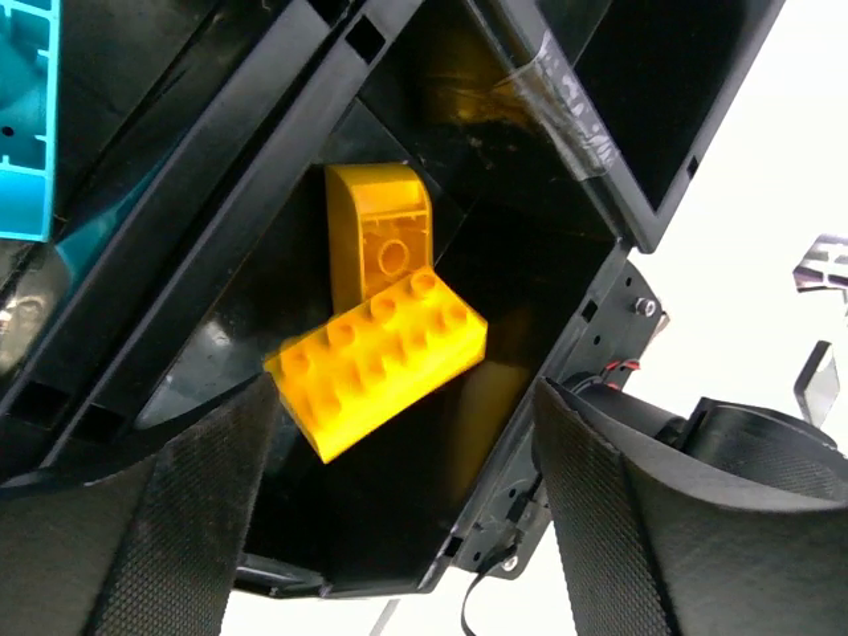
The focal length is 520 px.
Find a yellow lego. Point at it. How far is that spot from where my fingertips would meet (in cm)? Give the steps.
Where the fingertips would meet: pixel (401, 383), depth: about 14.9 cm
Yellow lego: pixel (354, 371), depth: about 15.8 cm
Ahead = object depth - fingertip depth = 15.8 - 14.9 = 0.9 cm
Right of the fingertips: about -1.5 cm
Down from the fingertips: about -0.2 cm
Straight-line distance = sqrt(ahead^2 + right^2 + down^2) = sqrt(0.9^2 + (-1.5)^2 + (-0.2)^2) = 1.8 cm
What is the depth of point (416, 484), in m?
0.188
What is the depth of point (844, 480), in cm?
19.3
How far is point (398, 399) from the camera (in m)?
0.161
